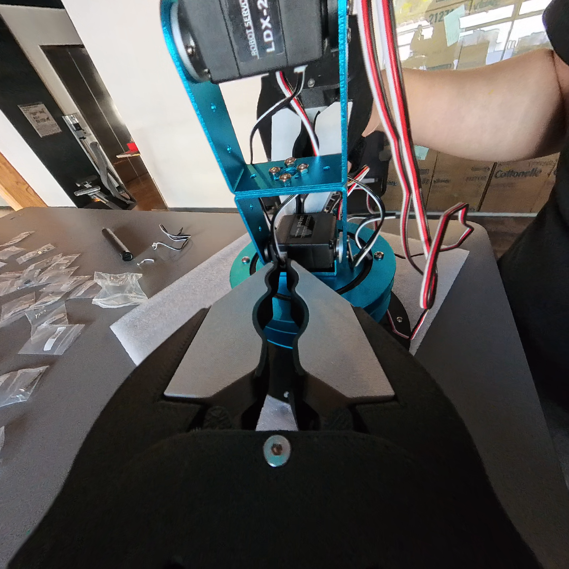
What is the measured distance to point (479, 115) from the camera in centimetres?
25.9

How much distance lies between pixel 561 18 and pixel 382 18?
0.304 meters

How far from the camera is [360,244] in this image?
7.20 inches

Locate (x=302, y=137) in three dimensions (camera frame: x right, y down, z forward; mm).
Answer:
(14, -115, 187)

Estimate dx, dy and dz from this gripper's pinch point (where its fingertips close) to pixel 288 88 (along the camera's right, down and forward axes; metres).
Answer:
(0.004, -0.131, 0.024)

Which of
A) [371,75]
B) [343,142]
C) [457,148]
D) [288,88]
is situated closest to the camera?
[371,75]

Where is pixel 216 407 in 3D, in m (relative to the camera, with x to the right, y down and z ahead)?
(-0.018, 0.032, 0.063)

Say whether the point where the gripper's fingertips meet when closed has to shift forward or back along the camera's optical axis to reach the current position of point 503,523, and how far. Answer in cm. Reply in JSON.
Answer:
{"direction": "back", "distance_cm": 10.9}

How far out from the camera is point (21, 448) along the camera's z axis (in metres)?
0.191

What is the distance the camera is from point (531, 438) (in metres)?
0.143

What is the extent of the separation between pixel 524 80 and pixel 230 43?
0.334 m

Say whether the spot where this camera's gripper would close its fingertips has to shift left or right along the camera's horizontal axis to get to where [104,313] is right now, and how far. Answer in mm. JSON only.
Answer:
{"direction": "left", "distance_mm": 226}

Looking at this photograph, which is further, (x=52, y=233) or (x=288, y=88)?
(x=52, y=233)

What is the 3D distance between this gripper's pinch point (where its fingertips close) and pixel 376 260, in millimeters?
65

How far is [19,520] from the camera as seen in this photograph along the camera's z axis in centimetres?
15.6

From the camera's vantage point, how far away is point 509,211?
6.596ft

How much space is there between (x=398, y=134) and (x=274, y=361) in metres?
0.169

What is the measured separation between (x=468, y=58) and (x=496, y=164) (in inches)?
30.03

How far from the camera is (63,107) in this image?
13.174ft

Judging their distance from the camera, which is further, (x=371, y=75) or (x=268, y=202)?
(x=268, y=202)

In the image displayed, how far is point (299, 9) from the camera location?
6.7 cm

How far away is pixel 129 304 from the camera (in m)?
0.292

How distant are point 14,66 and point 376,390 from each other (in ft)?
20.042

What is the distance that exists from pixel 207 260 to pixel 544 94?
16.38 inches

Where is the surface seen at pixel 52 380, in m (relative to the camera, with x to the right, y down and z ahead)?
(-0.229, 0.095, 0.236)

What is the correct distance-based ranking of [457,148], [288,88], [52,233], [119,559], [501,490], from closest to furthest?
1. [119,559]
2. [501,490]
3. [288,88]
4. [457,148]
5. [52,233]

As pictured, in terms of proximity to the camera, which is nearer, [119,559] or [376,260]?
[119,559]
